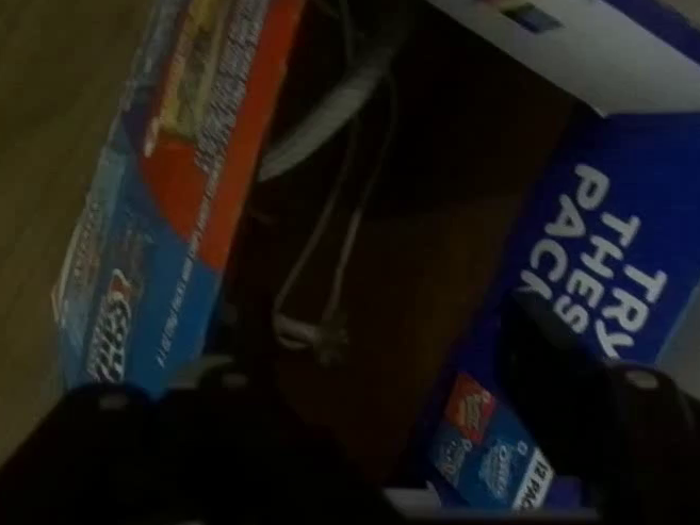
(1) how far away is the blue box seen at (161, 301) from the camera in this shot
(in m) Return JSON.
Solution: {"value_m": 0.235}
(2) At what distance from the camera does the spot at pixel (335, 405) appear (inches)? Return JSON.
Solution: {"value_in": 17.9}
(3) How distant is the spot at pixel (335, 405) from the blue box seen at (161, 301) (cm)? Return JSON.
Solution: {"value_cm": 23.5}
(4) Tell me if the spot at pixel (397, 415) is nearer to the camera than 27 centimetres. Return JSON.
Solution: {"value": false}
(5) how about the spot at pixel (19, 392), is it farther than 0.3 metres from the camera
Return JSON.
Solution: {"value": true}
